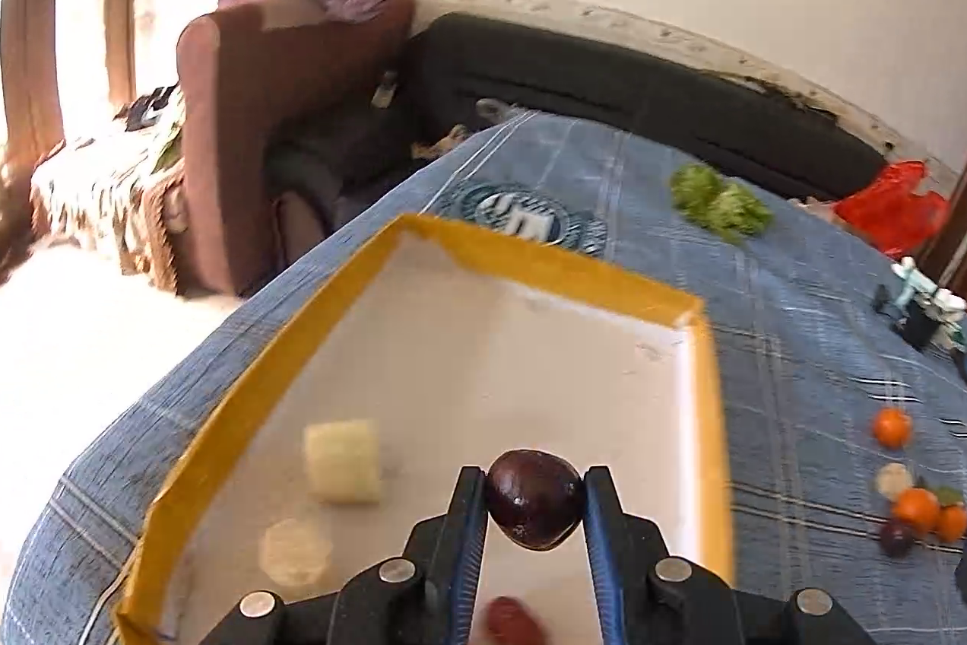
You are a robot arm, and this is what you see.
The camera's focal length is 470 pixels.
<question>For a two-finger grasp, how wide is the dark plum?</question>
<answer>26 mm.</answer>
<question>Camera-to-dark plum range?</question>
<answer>104 mm.</answer>
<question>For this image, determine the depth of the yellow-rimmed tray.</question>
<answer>253 mm.</answer>
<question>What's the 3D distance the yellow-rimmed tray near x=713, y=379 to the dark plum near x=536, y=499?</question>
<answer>181 mm.</answer>
